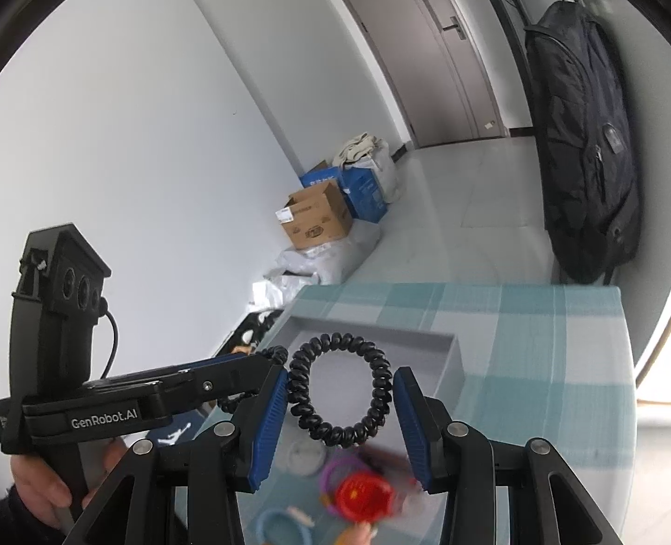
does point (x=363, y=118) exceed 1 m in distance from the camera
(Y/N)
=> Y
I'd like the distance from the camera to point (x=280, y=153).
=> About 1.32 m
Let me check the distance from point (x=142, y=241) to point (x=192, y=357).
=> About 0.49 m
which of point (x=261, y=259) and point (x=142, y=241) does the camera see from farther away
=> Point (x=261, y=259)
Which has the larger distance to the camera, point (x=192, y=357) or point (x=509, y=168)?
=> Point (x=509, y=168)
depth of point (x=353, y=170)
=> About 1.44 m
